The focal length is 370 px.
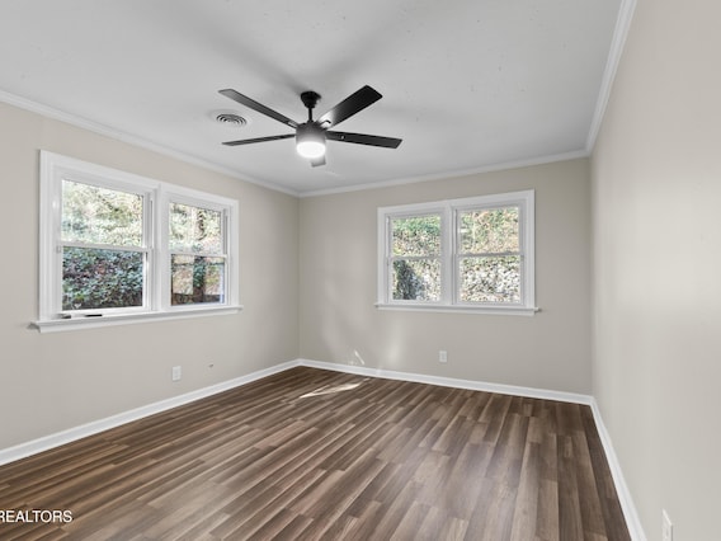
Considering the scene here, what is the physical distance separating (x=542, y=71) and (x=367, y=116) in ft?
4.24

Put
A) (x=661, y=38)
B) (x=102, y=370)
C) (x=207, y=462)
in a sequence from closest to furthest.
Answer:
(x=661, y=38)
(x=207, y=462)
(x=102, y=370)

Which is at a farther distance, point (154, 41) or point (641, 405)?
point (154, 41)

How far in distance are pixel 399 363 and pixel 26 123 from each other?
431 cm

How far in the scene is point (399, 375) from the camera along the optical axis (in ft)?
15.9

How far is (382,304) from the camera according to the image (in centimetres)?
498

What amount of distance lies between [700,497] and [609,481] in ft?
5.11

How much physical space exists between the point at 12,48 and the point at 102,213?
1444 millimetres

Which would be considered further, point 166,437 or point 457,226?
point 457,226

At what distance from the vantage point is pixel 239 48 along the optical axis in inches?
86.3

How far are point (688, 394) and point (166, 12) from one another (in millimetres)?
2739

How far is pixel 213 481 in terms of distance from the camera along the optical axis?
2.44 m

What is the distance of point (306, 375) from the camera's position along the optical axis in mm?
5046

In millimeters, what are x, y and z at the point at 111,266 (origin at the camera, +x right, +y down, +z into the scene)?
(-2268, -40, 3435)

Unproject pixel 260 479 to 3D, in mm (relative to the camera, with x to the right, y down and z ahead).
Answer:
(-651, 1368, 2457)

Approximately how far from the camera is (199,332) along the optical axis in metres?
4.15

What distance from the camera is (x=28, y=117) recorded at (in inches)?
113

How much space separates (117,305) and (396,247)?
3.20 metres

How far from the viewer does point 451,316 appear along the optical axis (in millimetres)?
4547

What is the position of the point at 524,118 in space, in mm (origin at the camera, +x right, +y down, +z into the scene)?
(1363, -1255, 3075)

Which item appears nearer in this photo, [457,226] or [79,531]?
[79,531]

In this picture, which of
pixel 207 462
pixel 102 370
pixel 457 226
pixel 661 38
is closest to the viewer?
pixel 661 38

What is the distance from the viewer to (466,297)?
4.53 m
